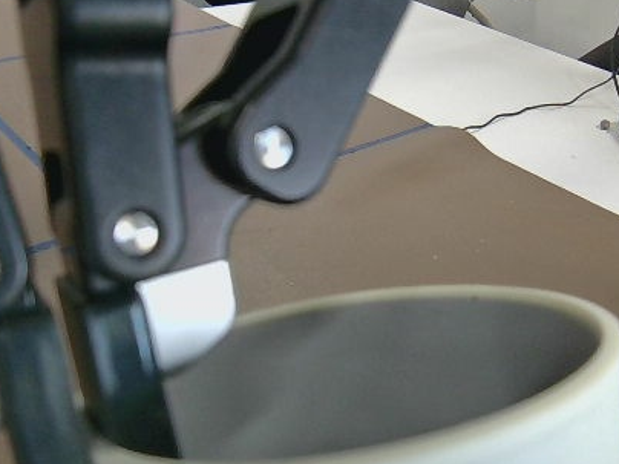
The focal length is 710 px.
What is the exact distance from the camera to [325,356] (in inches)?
5.64

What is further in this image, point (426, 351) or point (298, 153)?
point (426, 351)

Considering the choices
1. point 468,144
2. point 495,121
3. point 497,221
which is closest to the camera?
point 497,221

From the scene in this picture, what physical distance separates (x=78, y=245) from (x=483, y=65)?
4.320 feet

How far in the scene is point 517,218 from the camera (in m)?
0.648

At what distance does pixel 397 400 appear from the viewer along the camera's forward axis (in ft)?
0.466

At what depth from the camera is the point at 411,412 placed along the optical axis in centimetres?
14.1

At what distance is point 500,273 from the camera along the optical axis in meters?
0.573

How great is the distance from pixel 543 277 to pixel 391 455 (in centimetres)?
52.7

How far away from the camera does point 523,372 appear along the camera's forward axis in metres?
0.128

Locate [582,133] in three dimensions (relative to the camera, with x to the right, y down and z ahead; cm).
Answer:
(41.9, -15.0, 108.1)

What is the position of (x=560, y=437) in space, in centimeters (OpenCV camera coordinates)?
(3.0, 2.5, 8.4)

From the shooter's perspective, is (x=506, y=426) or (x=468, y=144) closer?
(x=506, y=426)

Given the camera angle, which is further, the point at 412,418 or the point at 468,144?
the point at 468,144

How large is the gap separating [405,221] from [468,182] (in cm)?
10.7

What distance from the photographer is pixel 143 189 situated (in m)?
0.084

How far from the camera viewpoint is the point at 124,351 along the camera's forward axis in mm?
90

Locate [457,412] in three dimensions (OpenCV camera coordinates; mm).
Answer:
(29, 35, 138)

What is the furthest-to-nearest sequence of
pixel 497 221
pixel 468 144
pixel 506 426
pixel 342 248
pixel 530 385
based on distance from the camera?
1. pixel 468 144
2. pixel 497 221
3. pixel 342 248
4. pixel 530 385
5. pixel 506 426

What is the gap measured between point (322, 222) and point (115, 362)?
0.528 metres

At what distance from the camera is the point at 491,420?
0.269ft

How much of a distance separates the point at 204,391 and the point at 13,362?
0.191ft

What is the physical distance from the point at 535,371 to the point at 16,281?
0.090 metres
